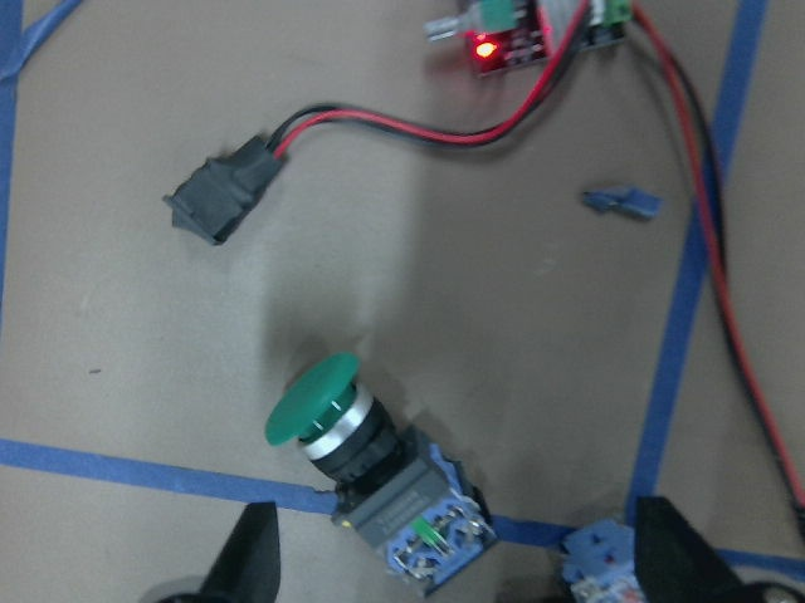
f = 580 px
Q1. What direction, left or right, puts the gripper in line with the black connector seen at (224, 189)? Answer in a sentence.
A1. Relative to the end effector, the black connector seen at (224, 189) falls on the left.

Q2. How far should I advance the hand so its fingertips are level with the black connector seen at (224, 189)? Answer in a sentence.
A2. Only counting the approach direction, the black connector seen at (224, 189) is forward of the fingertip plane by 3.3 centimetres.

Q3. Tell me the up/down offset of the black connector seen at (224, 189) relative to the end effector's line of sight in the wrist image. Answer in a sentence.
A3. On the wrist cam picture, the black connector seen at (224, 189) is away from where the fingers aim, vertically, by 9.0 centimetres up.

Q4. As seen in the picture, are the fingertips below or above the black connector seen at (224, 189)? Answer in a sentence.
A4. The fingertips appear below the black connector seen at (224, 189) in the picture.

